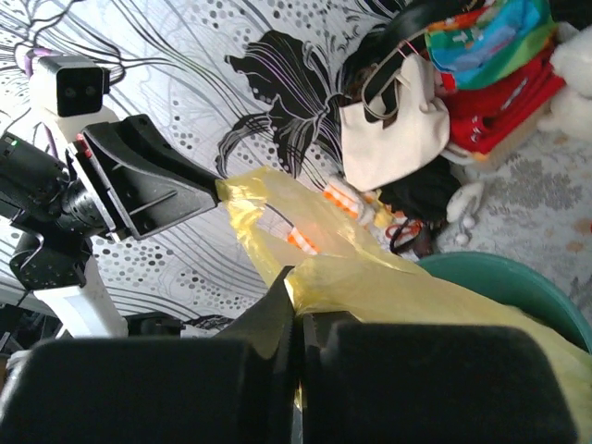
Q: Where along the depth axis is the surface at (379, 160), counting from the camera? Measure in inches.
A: Seen from the camera, the surface at (379, 160) lies at a depth of 32.1 in.
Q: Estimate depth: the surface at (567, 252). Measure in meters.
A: The surface at (567, 252) lies at roughly 0.573 m from the camera.
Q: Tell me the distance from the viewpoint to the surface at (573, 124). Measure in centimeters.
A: In this image, the depth of the surface at (573, 124) is roughly 60.8 cm.
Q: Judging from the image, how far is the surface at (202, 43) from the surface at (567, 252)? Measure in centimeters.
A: The Euclidean distance from the surface at (202, 43) to the surface at (567, 252) measures 74.3 cm.
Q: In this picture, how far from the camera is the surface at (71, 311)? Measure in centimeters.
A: Looking through the camera, the surface at (71, 311) is about 47.7 cm away.
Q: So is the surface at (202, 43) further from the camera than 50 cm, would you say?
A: yes
